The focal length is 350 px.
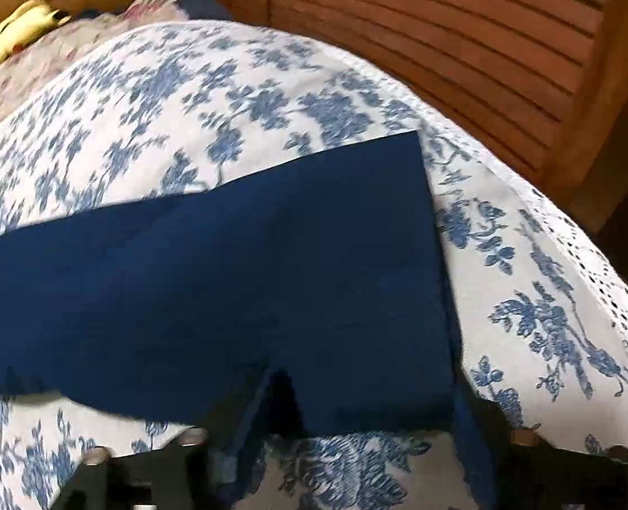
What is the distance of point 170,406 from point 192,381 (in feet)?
0.042

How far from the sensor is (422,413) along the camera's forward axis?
0.099 m

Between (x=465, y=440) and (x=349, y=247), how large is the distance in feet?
0.294

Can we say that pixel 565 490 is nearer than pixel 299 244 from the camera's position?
Yes

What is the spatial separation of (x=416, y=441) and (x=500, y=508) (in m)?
0.050

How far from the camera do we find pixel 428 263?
129mm

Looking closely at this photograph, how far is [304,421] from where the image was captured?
107mm

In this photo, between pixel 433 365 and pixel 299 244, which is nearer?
pixel 433 365

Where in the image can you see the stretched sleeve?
(225,292)

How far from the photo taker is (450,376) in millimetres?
104

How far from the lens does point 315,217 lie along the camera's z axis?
157 millimetres

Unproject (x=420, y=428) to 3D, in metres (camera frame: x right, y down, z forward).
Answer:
(0.032, 0.054, 0.099)

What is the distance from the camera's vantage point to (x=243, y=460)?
0.069 m

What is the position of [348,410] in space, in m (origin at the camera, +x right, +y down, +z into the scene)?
(0.010, 0.049, 0.105)

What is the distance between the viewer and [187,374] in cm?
12.0

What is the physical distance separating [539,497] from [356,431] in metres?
0.064

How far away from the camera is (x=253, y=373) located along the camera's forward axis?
0.100 m

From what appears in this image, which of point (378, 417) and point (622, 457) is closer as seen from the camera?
point (622, 457)
